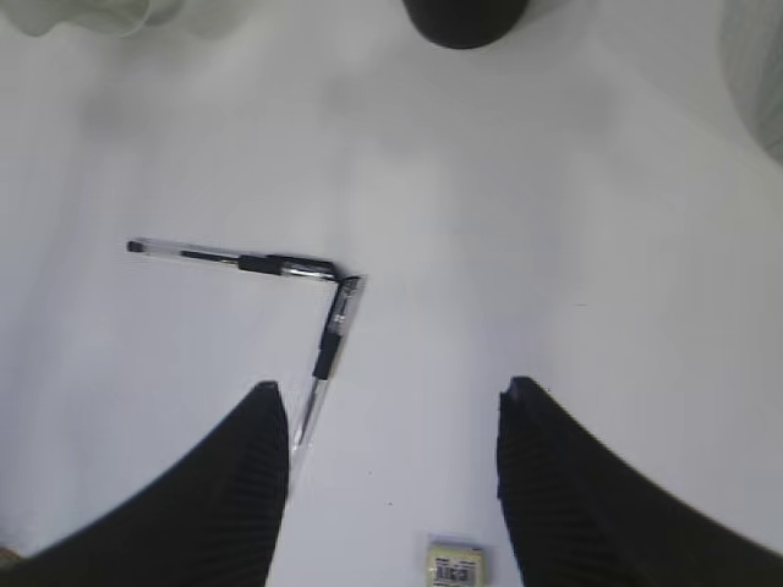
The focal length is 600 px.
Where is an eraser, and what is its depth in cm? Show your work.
Location: (455, 566)
Edges: (426, 562), (488, 562)
Size in the image = 488 − 426 = 62 px
Real size ≈ 3.6 cm
Distance from the camera = focal length × real size / size in the image = 600 × 3.6 / 62 = 34.8 cm
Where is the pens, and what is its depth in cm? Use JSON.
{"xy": [234, 259], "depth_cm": 40.0}
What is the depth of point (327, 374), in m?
0.38
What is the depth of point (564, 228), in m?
0.35
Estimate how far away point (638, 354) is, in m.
0.34
